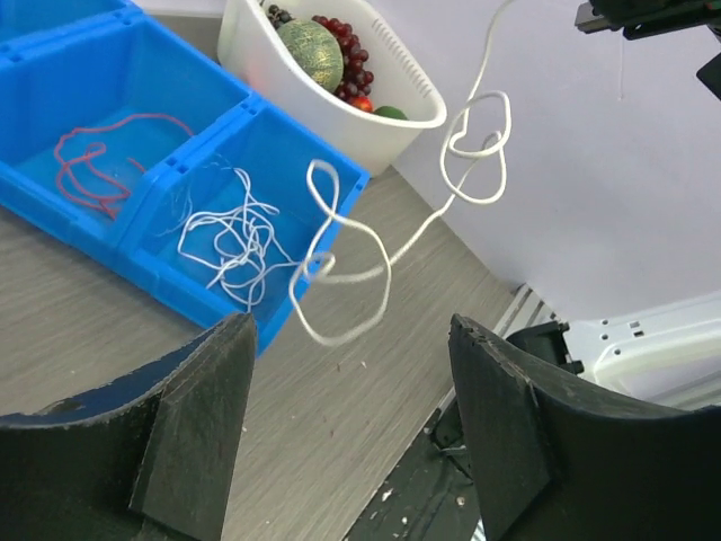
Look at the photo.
Operator: How much distance separates the camera from point (278, 231)? Answer in a sentence.
Robot: Point (278, 231) is at a depth of 21.4 inches.
Operator: How much distance separates the camera from point (154, 111)? Answer in a sentence.
Robot: Point (154, 111) is at a depth of 20.9 inches.
Operator: How much distance separates the camera from point (231, 193)? Answer in a sentence.
Robot: Point (231, 193) is at a depth of 21.2 inches.
Operator: How much distance separates the camera from point (353, 377)? Answer in a sentence.
Robot: Point (353, 377) is at a depth of 19.2 inches.
Operator: How much distance separates the camera from point (497, 269)? Answer in a sentence.
Robot: Point (497, 269) is at a depth of 31.5 inches.
